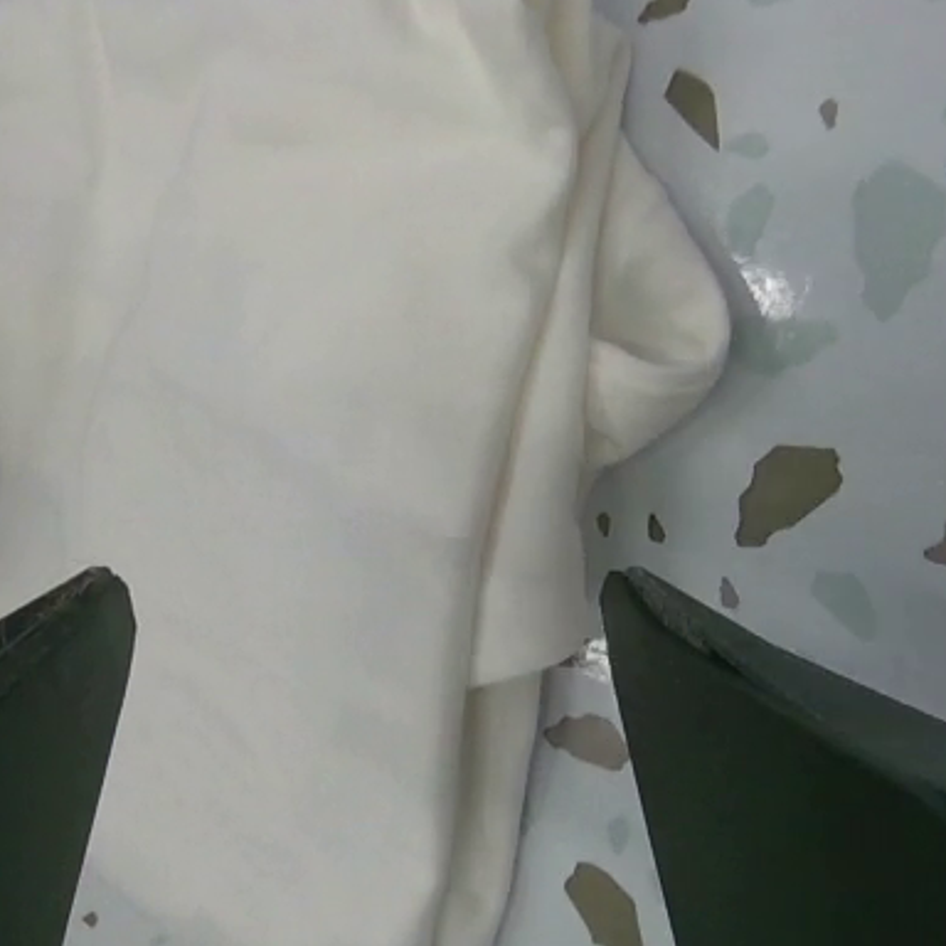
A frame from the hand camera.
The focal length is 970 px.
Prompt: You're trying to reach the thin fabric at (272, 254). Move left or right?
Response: left

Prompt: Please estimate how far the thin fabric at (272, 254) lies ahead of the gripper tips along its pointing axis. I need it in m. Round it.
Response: 0.12

